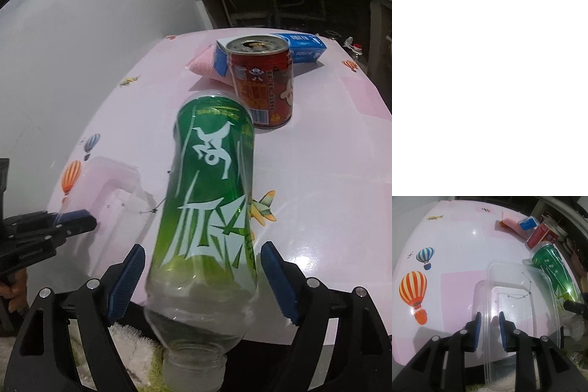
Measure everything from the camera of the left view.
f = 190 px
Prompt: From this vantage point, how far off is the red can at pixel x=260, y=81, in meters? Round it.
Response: 0.13 m

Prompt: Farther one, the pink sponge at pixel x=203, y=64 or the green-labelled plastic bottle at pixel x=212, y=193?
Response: the pink sponge

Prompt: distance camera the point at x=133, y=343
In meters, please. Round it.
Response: 0.16 m

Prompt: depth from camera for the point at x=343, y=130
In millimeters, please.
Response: 147 mm

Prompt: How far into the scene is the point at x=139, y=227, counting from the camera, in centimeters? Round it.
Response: 18 cm

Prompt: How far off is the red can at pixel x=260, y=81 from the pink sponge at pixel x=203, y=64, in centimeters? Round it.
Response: 13 cm

